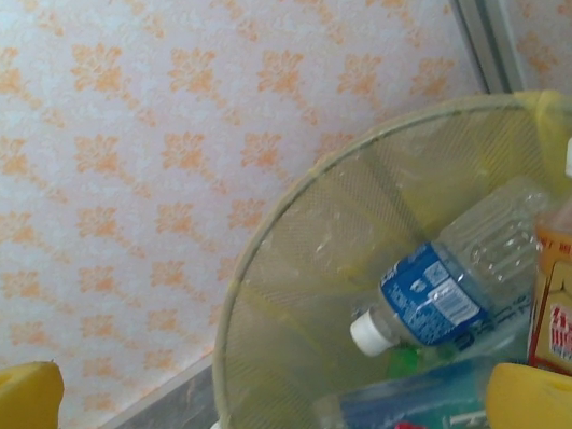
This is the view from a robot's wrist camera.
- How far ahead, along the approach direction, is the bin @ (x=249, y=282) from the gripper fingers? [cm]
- 18.5 cm.
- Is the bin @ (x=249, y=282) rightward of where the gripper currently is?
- No.
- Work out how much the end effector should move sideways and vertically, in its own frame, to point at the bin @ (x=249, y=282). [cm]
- Left by 1.9 cm and down by 9.7 cm.
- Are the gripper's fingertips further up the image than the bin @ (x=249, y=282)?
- No.
